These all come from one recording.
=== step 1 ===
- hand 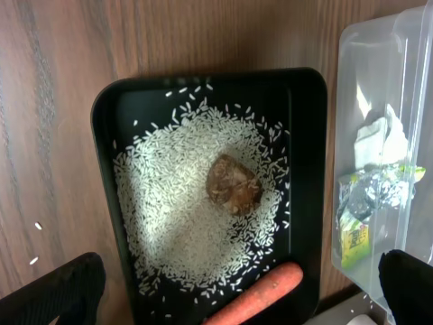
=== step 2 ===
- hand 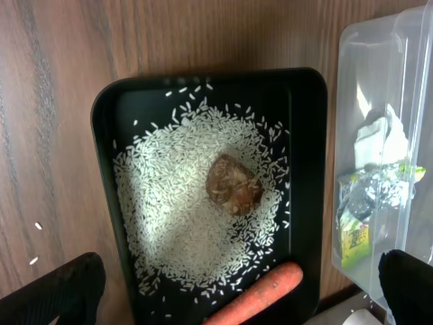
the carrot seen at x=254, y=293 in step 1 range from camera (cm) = 30
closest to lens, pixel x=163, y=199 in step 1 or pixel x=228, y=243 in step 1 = pixel x=163, y=199 in step 1
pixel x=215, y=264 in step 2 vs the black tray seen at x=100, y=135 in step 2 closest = black tray seen at x=100, y=135 in step 2
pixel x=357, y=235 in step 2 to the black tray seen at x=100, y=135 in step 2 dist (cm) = 31
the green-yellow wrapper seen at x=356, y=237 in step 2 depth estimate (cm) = 35
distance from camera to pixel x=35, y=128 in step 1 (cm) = 21
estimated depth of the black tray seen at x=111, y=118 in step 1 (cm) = 22
